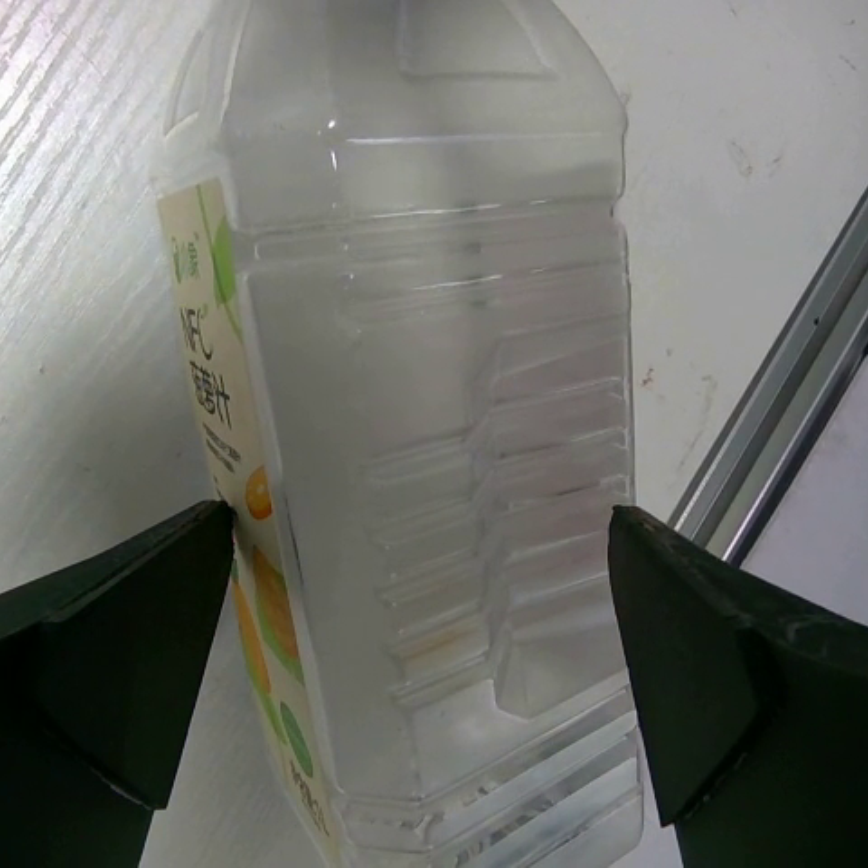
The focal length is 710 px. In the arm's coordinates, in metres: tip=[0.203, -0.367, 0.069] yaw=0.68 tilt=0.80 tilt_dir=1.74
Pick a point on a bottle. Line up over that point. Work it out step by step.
Bottle: pixel (389, 176)
Going straight down, the gripper lands at: (332, 463)
Error right in the picture ≈ -0.017 m, ignoring height (the point only appears right of the landing spot because of the viewpoint)
Error up in the picture ≈ 0.064 m
Picture right, in the arm's axes = (cos(yaw), sin(yaw)) = (cos(0.68), sin(0.68)) = (0.778, 0.629)
Picture up, in the arm's axes = (-sin(yaw), cos(yaw)) = (-0.629, 0.778)
Move = error right × picture right + error up × picture up = -0.017 × (0.778, 0.629) + 0.064 × (-0.629, 0.778) = (-0.053, 0.039) m
Goal = tip + move = (0.203, -0.367) + (-0.053, 0.039) = (0.150, -0.328) m
Length of the move = √((-0.053)² + 0.039²) = 0.066 m
Lined up before the move (within 0.02 m)? 0.066 ≥ 0.02, so no
